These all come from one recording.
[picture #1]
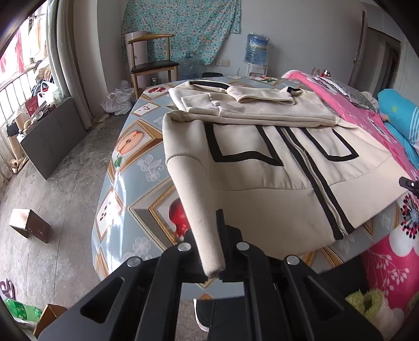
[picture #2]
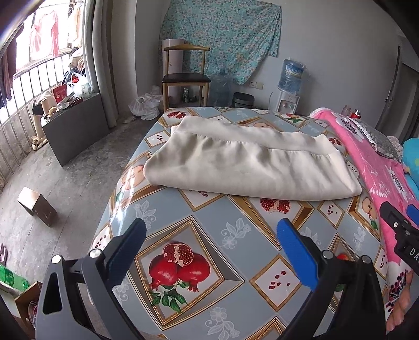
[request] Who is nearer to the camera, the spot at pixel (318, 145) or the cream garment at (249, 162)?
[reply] The cream garment at (249, 162)
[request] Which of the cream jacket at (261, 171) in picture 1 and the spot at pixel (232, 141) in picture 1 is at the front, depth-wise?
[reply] The cream jacket at (261, 171) in picture 1
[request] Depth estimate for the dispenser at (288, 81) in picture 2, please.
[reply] 140.2 cm
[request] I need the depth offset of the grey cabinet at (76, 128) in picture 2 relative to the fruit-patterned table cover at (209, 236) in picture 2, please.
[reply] 66.0 cm
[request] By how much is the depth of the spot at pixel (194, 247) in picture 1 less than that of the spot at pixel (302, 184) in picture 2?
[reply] 20.1 cm
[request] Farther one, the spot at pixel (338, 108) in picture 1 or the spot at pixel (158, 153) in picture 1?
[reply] The spot at pixel (338, 108) in picture 1
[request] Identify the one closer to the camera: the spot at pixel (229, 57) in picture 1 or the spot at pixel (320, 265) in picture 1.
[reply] The spot at pixel (320, 265) in picture 1
